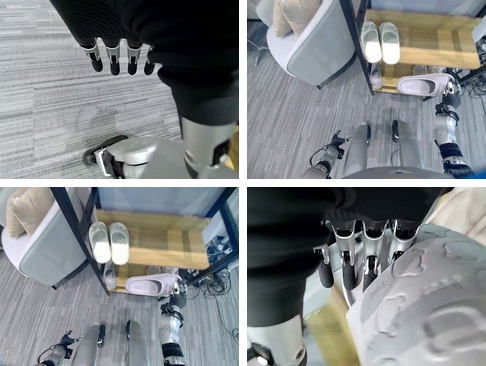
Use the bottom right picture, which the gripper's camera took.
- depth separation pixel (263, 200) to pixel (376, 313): 4.7cm
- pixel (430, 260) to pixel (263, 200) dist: 7.8cm
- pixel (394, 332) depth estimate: 7.7cm
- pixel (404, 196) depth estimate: 6.8cm
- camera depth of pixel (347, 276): 15.8cm
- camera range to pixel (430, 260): 8.7cm
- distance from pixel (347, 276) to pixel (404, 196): 10.2cm
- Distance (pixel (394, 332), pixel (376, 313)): 1.6cm
